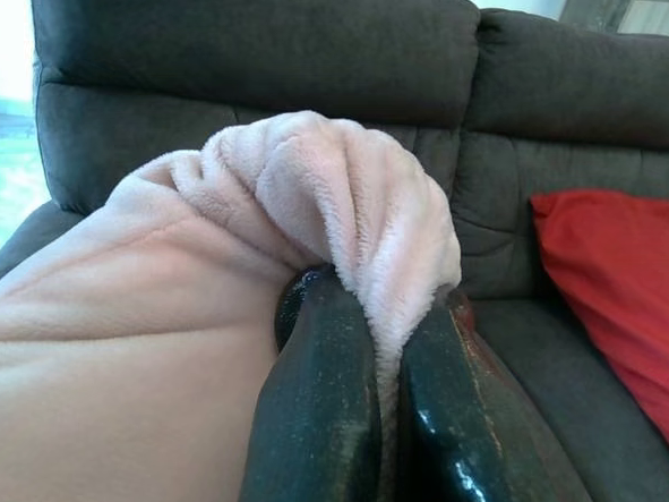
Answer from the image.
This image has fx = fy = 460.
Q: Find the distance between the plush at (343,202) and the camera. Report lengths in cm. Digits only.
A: 8.4
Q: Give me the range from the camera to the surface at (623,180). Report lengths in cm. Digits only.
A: 90.9
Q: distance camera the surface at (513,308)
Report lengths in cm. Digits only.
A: 85.6
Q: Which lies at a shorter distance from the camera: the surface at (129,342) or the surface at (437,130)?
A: surface at (129,342)
